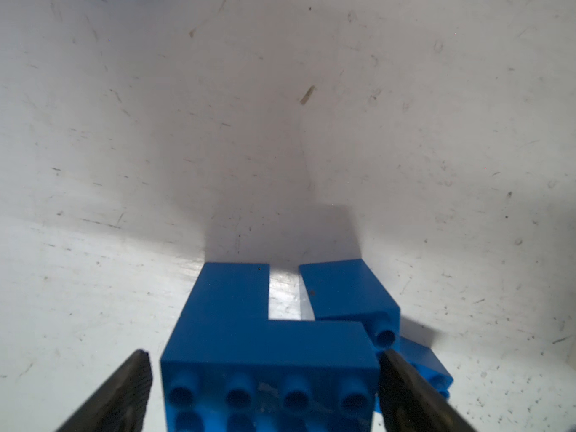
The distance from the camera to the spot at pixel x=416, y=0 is 111mm.
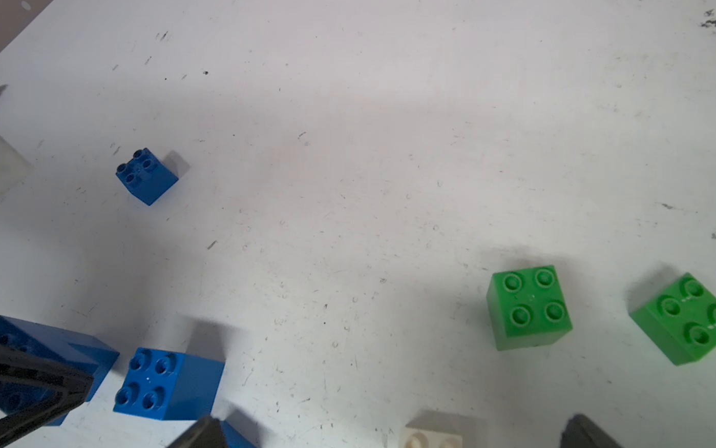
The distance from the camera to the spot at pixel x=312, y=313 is 232mm.
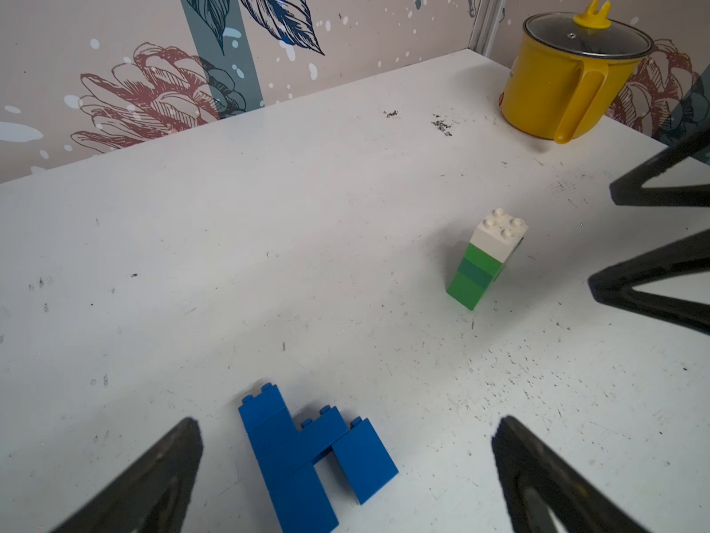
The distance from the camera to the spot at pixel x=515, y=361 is 287mm.
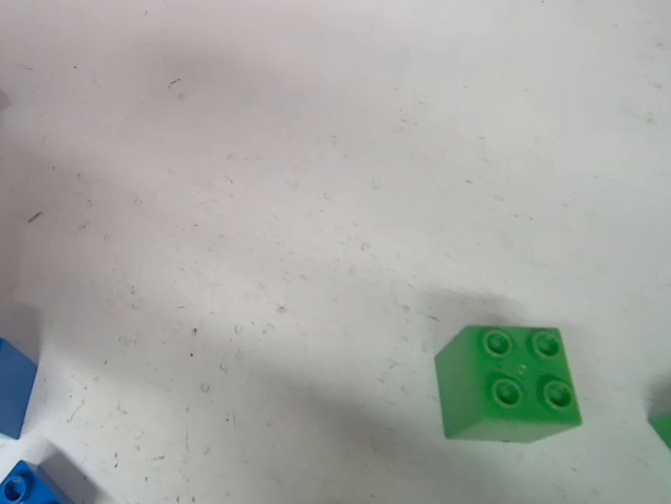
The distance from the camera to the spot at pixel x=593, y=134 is 310mm.
